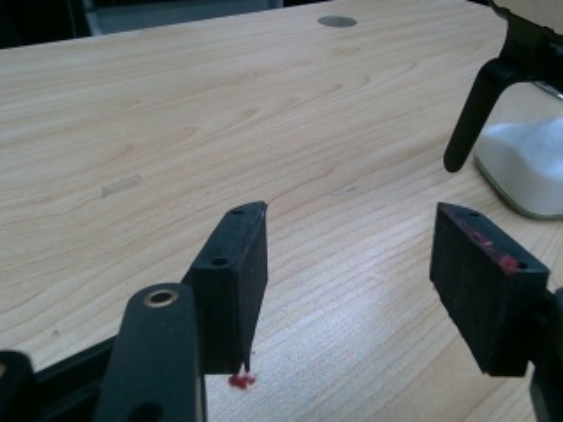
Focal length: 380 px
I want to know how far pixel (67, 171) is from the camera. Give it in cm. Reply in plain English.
Looking through the camera, pixel (67, 171) is about 23.6 cm away.
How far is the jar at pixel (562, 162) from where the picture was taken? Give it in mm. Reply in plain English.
The jar at pixel (562, 162) sits 175 mm from the camera.
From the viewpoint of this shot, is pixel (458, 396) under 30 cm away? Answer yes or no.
yes
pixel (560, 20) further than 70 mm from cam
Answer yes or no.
yes
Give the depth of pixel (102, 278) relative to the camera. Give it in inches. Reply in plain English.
The range from the camera to pixel (102, 278) is 6.9 in.
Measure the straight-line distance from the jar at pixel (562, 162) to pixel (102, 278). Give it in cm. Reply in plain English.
Between the jar at pixel (562, 162) and pixel (102, 278), the distance is 22.2 cm.
